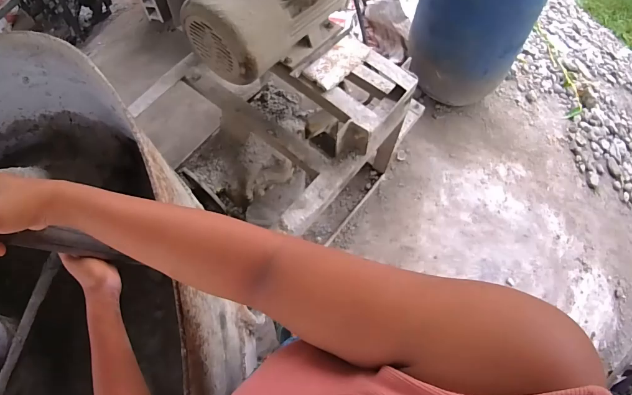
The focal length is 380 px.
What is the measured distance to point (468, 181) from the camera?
156.9 cm

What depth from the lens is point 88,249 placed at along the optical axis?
1.311 feet

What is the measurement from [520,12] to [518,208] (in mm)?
846

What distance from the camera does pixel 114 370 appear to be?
1.219 feet

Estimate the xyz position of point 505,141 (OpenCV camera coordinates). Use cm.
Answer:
(91.6, -26.6, 166.6)

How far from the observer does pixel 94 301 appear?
397 mm

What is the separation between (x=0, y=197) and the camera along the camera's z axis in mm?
235

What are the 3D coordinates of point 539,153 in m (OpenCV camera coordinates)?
(1.103, -0.211, 1.637)

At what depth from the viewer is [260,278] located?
0.333 m

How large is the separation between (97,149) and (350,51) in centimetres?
74.9

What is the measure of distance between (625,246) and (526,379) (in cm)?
199.4

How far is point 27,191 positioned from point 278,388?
0.872 ft

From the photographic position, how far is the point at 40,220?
0.888 ft

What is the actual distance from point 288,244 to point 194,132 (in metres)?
1.459

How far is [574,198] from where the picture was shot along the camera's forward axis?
154.7 cm

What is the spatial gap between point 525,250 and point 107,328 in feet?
5.137

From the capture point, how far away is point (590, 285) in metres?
1.394

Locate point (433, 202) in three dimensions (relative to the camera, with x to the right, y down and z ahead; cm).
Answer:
(48.9, 2.0, 154.0)
